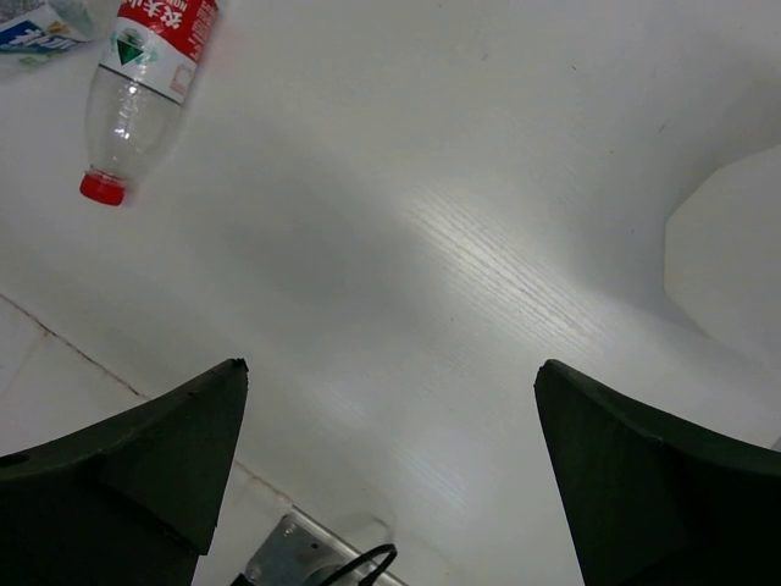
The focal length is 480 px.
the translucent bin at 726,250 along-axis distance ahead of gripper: 22.1 cm.
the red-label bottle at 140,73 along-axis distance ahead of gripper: 28.7 cm.
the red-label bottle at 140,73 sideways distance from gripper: Left 19.1 cm.
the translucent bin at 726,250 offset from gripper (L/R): Right 29.2 cm.
